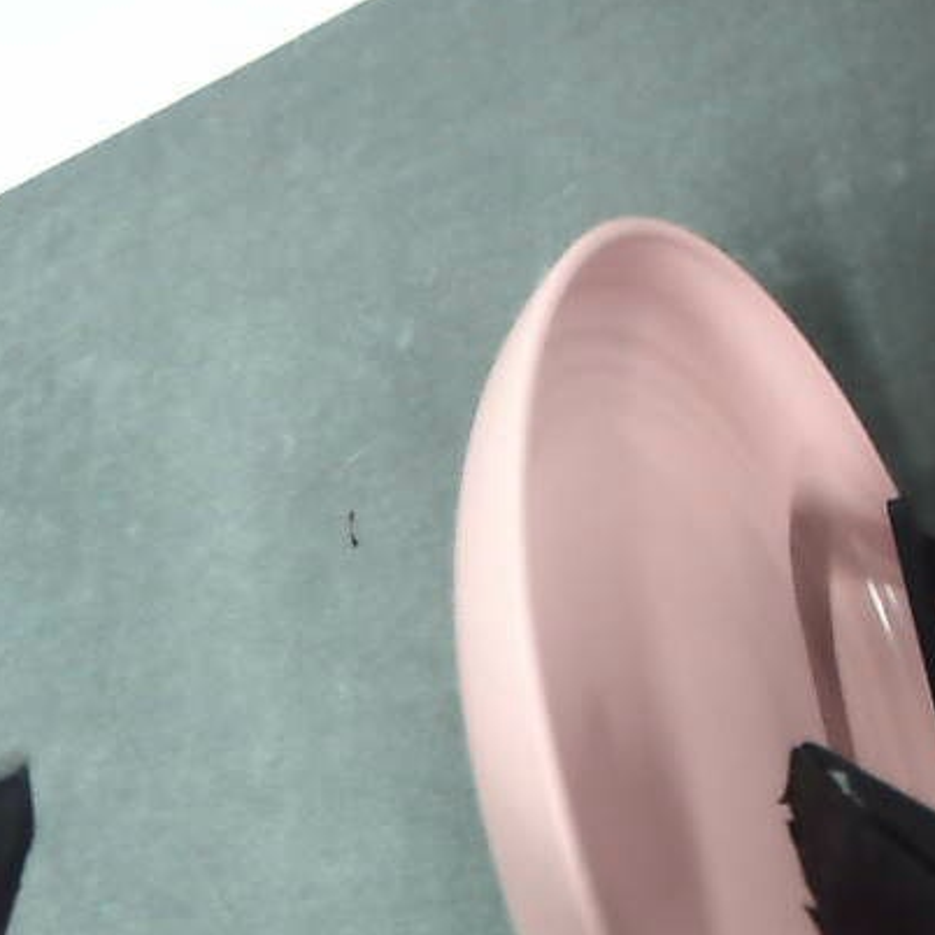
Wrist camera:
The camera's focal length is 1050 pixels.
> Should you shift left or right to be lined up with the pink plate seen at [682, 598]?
Right
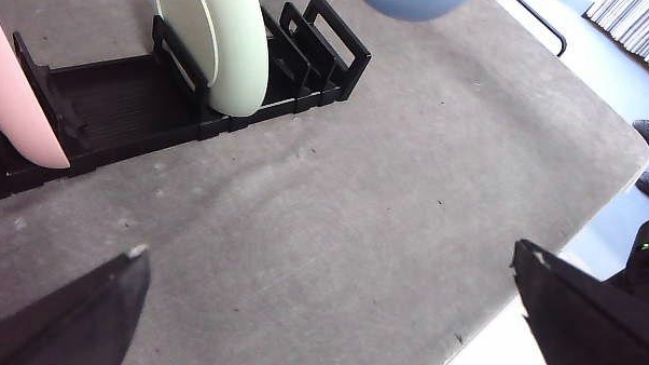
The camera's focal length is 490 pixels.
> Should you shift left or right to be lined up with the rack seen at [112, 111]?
Left
